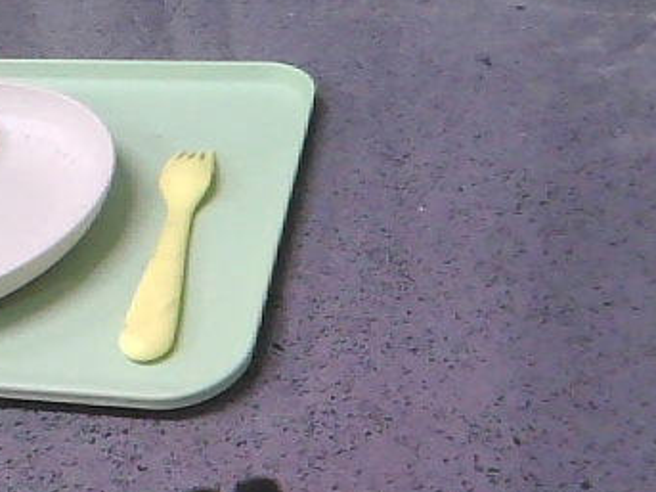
Farther one, the surface at (593, 297) or the surface at (406, 475)?
1. the surface at (406, 475) 2. the surface at (593, 297)
Answer:
2
In this picture, how far from the camera is the surface at (402, 10)?
1. 0.916 m 2. 0.622 m
Answer:
2
quick q: the surface at (419, 410) farther from cam than the surface at (356, 69)?
1. No 2. Yes
Answer:
1
